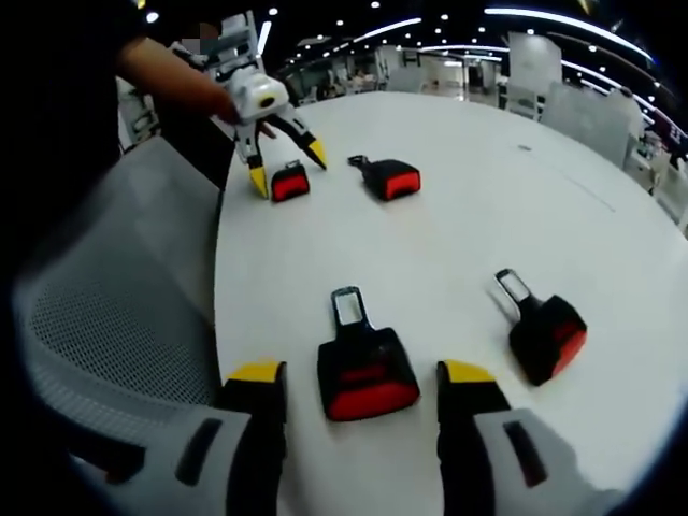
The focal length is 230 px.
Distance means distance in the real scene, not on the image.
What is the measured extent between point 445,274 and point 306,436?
0.152 meters

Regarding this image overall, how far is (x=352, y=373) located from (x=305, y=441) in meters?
0.056

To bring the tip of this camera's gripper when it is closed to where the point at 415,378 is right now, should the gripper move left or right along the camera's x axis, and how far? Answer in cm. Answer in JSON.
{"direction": "right", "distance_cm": 2.8}

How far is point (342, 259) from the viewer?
7.78 inches

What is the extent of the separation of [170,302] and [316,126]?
682 millimetres

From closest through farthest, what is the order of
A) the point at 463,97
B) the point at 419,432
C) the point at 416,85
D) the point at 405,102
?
the point at 419,432
the point at 405,102
the point at 416,85
the point at 463,97

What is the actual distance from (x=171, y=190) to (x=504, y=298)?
41.1 centimetres

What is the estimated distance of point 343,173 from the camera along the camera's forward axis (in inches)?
12.64

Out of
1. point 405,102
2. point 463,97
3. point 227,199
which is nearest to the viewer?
point 227,199

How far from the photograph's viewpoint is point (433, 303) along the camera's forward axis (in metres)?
0.153

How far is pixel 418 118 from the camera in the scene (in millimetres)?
550

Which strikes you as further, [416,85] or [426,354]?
[416,85]

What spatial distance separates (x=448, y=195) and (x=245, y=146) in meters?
0.291

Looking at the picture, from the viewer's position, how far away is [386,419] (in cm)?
10.6

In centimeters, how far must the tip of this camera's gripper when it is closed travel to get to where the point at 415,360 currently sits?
3.6

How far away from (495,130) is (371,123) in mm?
355

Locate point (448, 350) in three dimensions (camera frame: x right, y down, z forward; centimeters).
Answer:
(6.2, 5.5, 12.7)

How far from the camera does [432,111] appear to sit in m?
0.632

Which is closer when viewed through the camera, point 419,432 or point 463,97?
point 419,432

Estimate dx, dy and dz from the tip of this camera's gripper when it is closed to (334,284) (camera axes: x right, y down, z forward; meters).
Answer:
(-0.017, -0.045, 0.054)

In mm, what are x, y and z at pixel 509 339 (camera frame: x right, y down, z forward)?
(107, 51, 122)

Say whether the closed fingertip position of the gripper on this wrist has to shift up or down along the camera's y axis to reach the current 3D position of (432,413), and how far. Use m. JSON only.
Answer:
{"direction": "down", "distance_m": 0.023}

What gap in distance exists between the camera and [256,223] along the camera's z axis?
10.50 inches

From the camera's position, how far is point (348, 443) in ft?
0.322

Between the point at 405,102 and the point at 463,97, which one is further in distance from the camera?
the point at 463,97

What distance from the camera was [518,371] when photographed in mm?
105

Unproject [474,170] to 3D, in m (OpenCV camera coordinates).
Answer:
(0.185, -0.140, 0.285)
